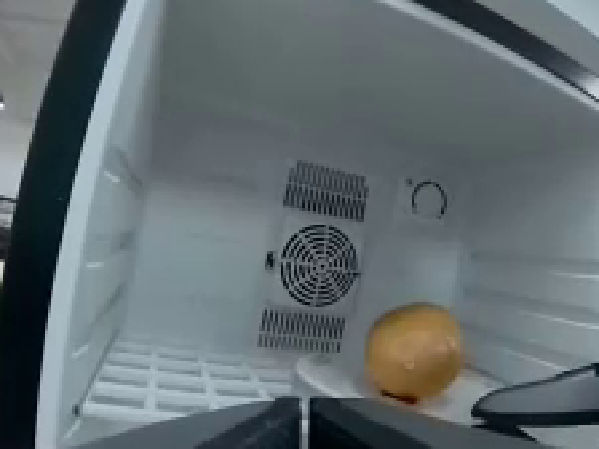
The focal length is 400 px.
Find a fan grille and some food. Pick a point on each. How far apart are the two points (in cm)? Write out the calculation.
Fan grille: at (319, 263), depth ≈ 39.8 cm
Food: at (415, 354), depth ≈ 26.0 cm
Difference in the image plane ≈ 7.3 cm
Depth difference = 39.8 - 26.0 = 13.8 cm
Distance = √(difference in the image plane² + depth difference²) = √(7.3² + 13.8²) = 15.6 cm
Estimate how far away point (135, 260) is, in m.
0.342
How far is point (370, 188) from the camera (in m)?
0.424
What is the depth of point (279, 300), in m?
0.383
